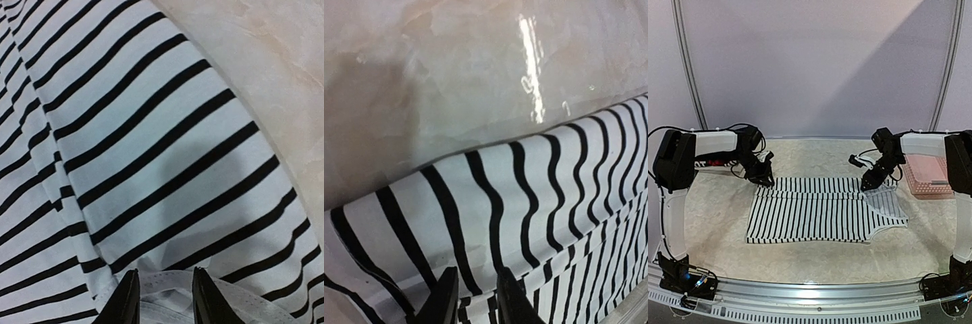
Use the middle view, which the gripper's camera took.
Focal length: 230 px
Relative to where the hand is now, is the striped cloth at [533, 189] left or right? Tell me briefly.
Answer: Right.
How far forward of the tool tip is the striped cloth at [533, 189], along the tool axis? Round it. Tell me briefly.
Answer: Around 3 cm to go.
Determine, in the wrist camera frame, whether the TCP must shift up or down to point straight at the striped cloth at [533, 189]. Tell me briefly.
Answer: Up, as the camera sees it.
